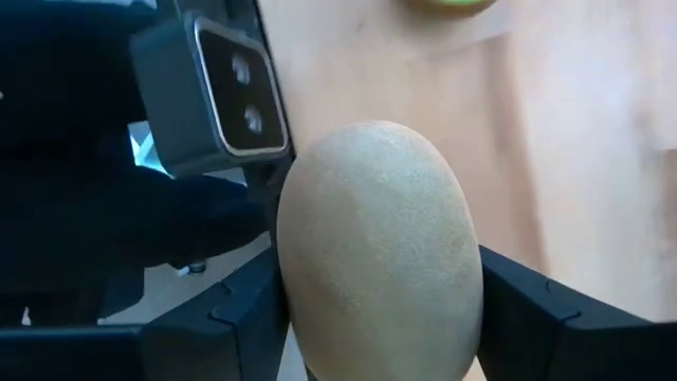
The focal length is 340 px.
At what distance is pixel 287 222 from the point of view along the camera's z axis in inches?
3.14

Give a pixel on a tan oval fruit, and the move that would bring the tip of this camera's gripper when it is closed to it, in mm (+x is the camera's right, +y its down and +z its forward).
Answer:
[376, 249], offset (-4, -6, -37)

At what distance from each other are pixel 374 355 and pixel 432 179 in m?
0.040

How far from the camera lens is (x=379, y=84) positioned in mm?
139

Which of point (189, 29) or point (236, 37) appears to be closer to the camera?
point (189, 29)

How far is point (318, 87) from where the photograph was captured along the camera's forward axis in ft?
0.472

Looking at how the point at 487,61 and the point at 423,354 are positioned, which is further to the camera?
the point at 487,61

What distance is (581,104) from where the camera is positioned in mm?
124

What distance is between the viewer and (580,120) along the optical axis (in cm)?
12.5

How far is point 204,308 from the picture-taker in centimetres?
6.2

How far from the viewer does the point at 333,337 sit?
0.241ft

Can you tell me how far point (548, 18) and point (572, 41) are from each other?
0.040 feet

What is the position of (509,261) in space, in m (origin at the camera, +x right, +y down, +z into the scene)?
(0.041, 0.018, 0.084)

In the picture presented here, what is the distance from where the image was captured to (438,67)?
0.133m

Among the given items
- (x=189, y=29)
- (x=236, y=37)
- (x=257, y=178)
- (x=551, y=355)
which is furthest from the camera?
(x=257, y=178)

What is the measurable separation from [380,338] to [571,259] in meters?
0.102

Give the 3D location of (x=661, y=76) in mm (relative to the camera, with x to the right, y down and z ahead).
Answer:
(110, -39, 118)
